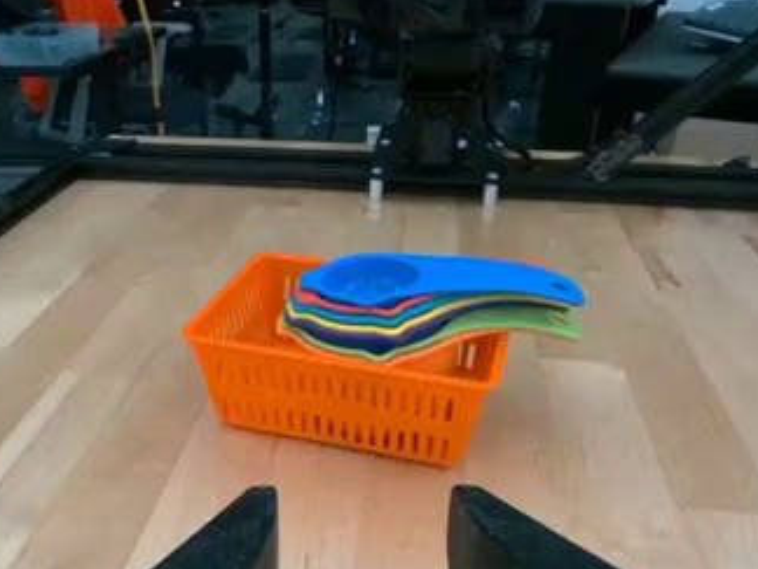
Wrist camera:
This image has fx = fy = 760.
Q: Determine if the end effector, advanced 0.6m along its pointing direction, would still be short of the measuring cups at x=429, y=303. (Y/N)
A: N
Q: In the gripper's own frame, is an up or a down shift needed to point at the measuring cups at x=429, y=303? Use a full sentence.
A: To aim directly at the measuring cups at x=429, y=303, the end effector must shift, in its own frame, down.
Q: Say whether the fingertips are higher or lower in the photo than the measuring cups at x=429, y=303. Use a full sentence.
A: The fingertips are lower in the photo.
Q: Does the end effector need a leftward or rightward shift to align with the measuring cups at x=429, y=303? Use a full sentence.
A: Horizontally, the measuring cups at x=429, y=303 are offset from the gripper to the right.
